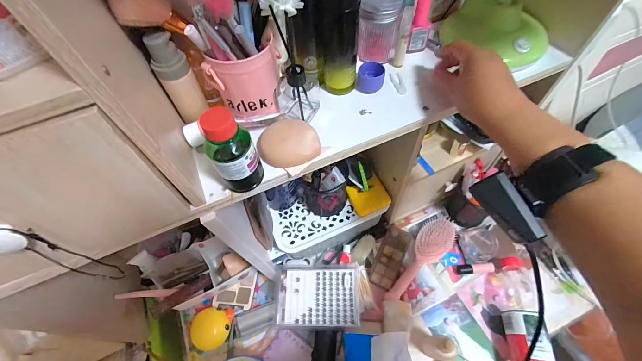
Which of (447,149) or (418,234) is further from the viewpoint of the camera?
(418,234)

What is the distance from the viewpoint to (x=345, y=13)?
315 mm

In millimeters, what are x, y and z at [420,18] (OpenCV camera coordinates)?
(133, -216, 392)

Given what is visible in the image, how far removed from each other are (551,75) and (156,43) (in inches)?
19.81

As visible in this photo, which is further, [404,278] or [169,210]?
[404,278]

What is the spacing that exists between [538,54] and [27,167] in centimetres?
55.5

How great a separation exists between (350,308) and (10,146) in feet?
1.59

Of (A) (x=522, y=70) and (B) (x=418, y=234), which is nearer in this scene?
(A) (x=522, y=70)

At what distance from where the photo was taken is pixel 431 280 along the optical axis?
0.58m

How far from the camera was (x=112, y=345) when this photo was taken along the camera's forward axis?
21.72 inches

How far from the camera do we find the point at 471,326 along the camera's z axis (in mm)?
531

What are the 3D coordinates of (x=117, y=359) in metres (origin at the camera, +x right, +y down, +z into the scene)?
(-0.383, 0.338, 0.554)

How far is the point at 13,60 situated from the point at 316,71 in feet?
0.93

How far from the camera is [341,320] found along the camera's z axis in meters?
0.51

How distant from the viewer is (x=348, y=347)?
473 millimetres

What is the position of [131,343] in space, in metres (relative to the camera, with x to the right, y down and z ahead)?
(-0.360, 0.310, 0.559)

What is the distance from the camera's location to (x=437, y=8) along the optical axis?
1.470 ft

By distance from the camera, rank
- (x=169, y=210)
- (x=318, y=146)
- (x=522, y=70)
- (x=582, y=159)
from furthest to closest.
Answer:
(x=522, y=70) > (x=318, y=146) > (x=169, y=210) > (x=582, y=159)

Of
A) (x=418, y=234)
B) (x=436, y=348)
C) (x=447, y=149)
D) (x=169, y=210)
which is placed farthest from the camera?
(x=418, y=234)

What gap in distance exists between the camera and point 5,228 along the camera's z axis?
0.752 feet

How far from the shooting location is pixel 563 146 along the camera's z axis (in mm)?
254

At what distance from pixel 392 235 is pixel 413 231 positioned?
5.3cm

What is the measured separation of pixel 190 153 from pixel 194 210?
0.229 ft
